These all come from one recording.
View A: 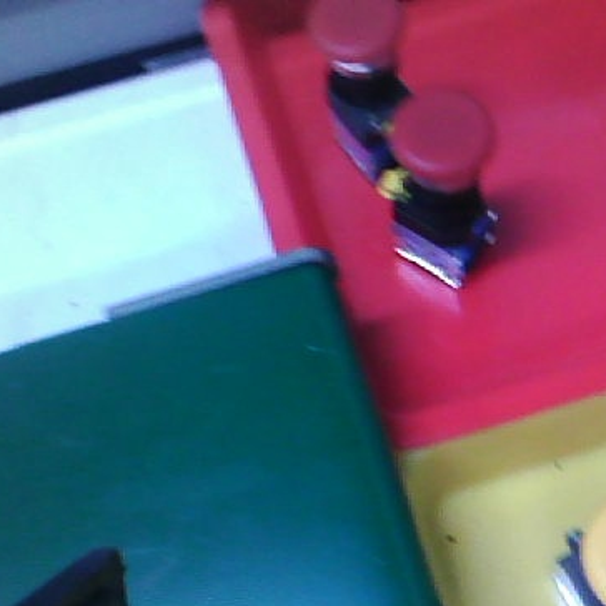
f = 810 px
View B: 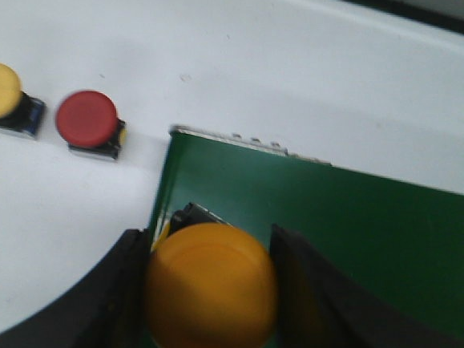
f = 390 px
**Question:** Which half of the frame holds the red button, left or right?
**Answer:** left

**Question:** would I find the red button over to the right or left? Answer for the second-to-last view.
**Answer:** right

